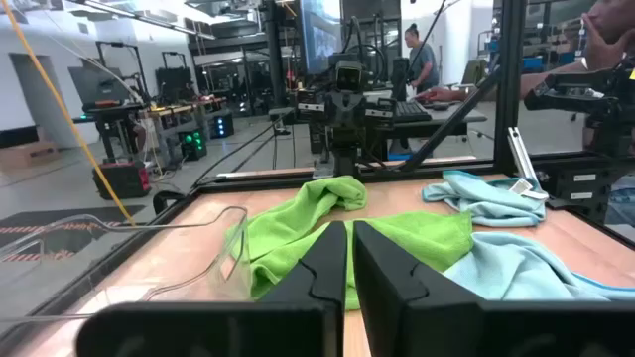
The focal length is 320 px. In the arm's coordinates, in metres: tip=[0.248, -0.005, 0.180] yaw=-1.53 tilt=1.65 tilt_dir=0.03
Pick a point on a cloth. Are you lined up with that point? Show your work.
Cloth: at (444, 228)
Where the gripper would land if lowered straight down: below the image
Error right in the image ≈ 0.166 m
Error up in the image ≈ 0.361 m
Image right, in the arm's axes = (cos(yaw), sin(yaw)) = (cos(-1.53), sin(-1.53)) = (0.041, -0.999)
Image up, in the arm's axes = (-sin(yaw), cos(yaw)) = (0.999, 0.041)
Move = error right × image right + error up × image up = 0.166 × (0.041, -0.999) + 0.361 × (0.999, 0.041) = (0.367, -0.151) m
Target = tip + move = (0.248, -0.005) + (0.367, -0.151) = (0.615, -0.156) m
Length of the move = √(0.367² + (-0.151)²) = 0.397 m
Lined up (within 0.02 m)? 0.397 ≥ 0.02, so no
